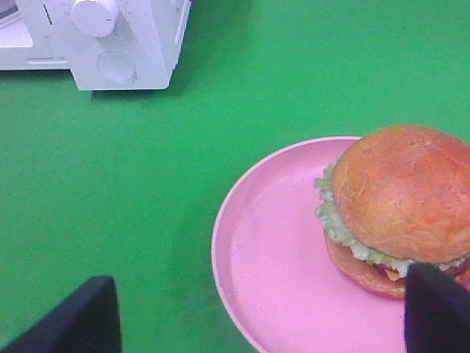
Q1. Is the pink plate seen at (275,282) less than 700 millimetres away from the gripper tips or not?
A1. Yes.

